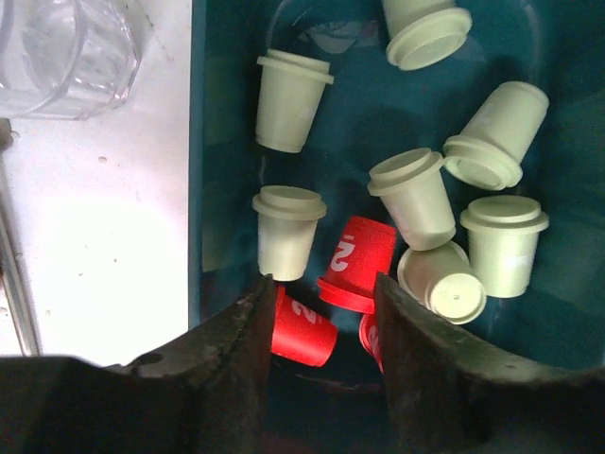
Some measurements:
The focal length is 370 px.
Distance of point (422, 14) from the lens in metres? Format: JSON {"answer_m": 0.152}
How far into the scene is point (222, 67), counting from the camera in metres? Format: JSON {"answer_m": 0.151}
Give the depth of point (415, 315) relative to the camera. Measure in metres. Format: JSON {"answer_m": 0.098}
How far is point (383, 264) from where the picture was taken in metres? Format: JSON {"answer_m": 0.176}
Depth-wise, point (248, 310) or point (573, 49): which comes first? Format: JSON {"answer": "point (248, 310)"}
